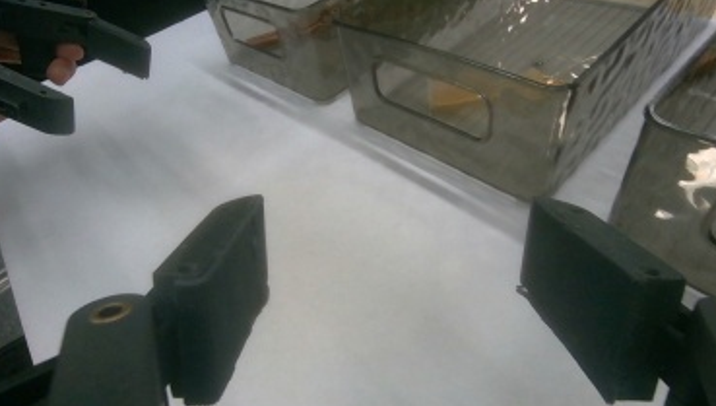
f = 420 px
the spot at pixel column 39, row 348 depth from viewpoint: 21.9cm.
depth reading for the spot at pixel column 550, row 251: 9.0cm.
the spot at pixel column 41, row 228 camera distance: 28.5cm.
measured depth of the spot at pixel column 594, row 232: 8.1cm.
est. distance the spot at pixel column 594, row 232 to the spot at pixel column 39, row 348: 26.2cm.
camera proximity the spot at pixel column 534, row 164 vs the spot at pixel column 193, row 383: The spot at pixel column 193, row 383.
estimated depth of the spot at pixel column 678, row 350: 6.6cm.
